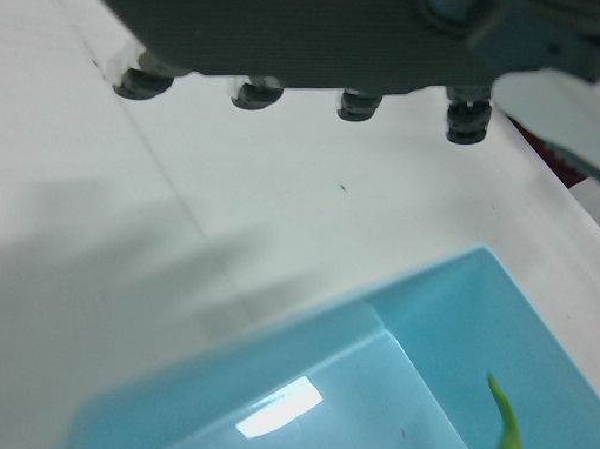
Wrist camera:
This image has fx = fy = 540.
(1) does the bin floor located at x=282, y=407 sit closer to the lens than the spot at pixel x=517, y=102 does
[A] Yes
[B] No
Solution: B
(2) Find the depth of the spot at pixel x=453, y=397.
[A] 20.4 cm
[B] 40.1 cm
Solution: B
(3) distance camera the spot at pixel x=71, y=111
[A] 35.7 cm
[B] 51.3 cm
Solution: A
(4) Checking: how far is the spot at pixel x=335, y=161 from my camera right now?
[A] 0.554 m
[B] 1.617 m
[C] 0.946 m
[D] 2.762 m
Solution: A
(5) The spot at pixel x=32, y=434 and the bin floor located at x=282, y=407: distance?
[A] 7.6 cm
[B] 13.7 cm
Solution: B
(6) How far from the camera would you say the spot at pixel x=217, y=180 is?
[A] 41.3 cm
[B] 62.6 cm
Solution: A
